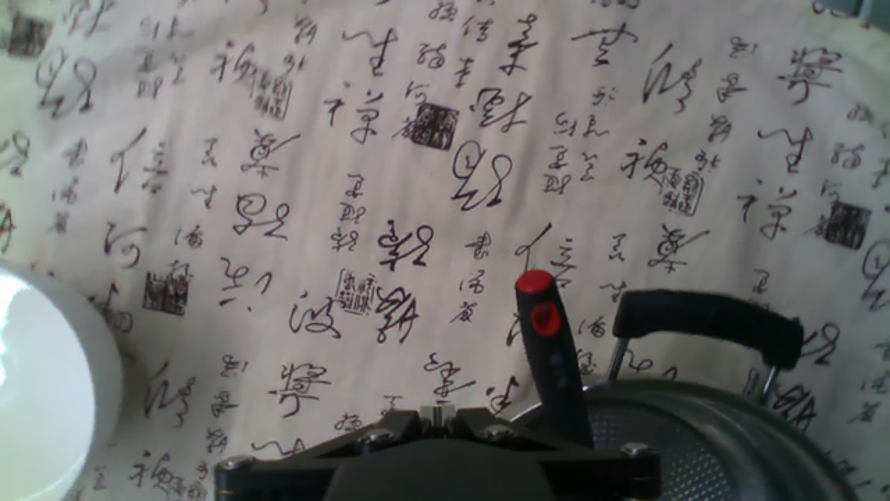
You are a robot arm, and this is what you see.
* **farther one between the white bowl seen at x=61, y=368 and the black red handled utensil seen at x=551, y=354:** the white bowl
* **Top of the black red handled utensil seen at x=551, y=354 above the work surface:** 156 millimeters
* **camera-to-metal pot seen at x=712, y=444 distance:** 461 millimeters
